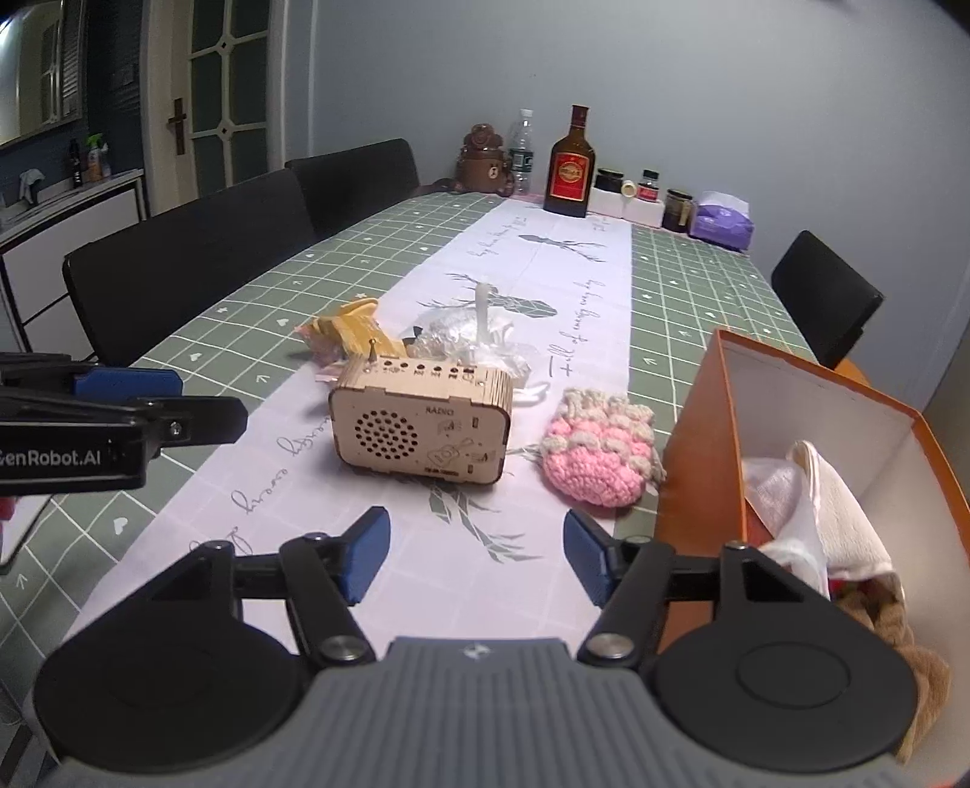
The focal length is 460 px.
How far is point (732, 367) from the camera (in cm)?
29.5
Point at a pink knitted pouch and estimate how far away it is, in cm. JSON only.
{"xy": [601, 458], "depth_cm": 29.6}
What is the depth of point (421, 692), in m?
0.046
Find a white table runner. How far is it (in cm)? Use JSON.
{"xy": [476, 565], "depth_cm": 26.2}
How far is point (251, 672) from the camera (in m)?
0.047
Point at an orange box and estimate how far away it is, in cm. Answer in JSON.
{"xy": [756, 397], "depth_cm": 30.0}
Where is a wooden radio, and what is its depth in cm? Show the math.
Location: (422, 417)
Edge pixels: (329, 406), (508, 429)
Apparent span = √((508 − 329)² + (429 − 406)²) = 180 px
Physical span ≈ 11.3 cm
Depth = focal length × physical span ÷ apparent span = 460 × 11.3 ÷ 180 = 28.9 cm
